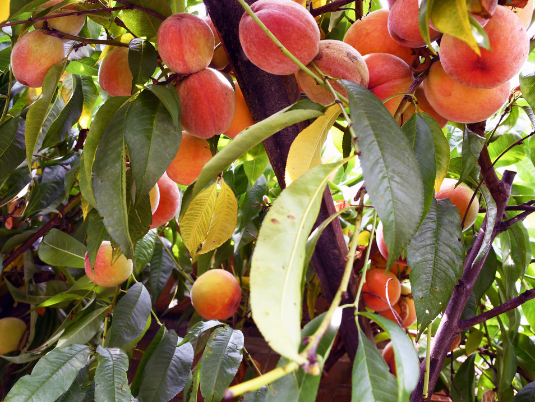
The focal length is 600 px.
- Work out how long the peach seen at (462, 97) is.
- Best guess, 2.9 inches.
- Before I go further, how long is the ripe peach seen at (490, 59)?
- Estimated 2.8 inches.
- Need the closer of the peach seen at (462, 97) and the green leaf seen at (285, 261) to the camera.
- The green leaf is in front.
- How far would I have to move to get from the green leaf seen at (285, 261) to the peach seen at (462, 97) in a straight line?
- Roughly 11.3 inches in a straight line.
